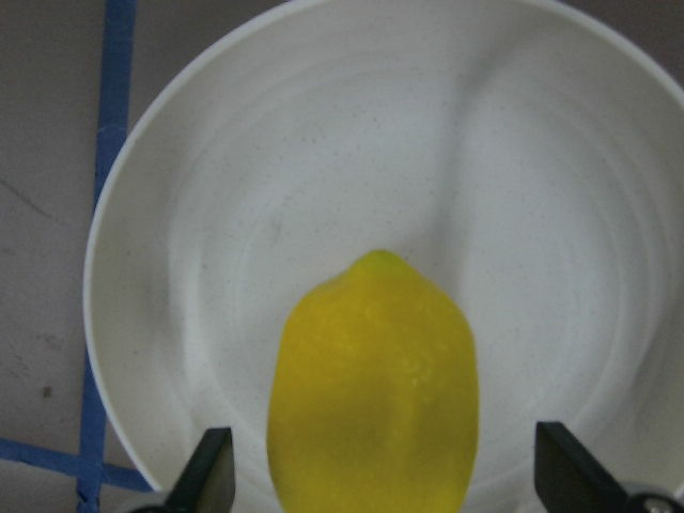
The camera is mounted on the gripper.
> Estimate depth: the surface at column 190, row 44. In cm, please. Digits only.
15.7
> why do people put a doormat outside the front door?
So people can wipe their shoes and keep dirt out of the house.
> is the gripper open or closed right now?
open
> I'd like the distance from the camera to the surface at column 325, row 304. In cm, please. Digits only.
13.1
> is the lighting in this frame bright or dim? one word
dim
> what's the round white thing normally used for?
holding or serving food
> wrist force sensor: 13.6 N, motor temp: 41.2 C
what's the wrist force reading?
13.6 N
> What is the depth value of the lemon at pixel column 373, row 385? In cm, please. Digits only.
12.0
